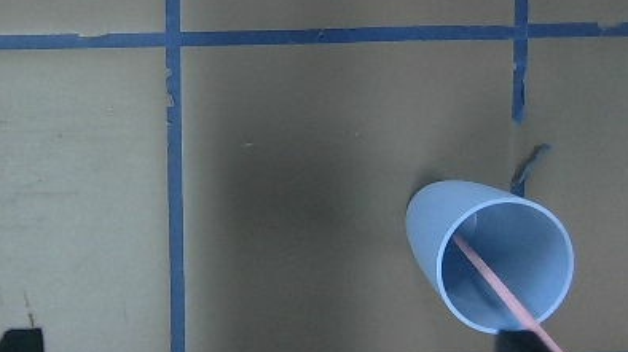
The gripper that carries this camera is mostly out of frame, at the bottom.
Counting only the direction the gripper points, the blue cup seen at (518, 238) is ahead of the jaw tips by 305 mm.
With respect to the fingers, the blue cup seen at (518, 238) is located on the right.
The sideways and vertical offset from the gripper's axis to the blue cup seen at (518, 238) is 187 mm right and 75 mm down.
